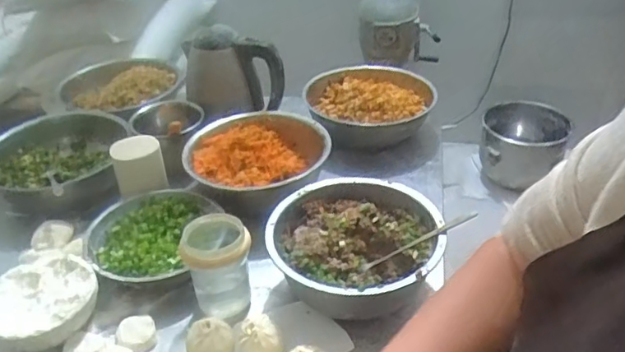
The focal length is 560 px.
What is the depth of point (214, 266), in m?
0.705
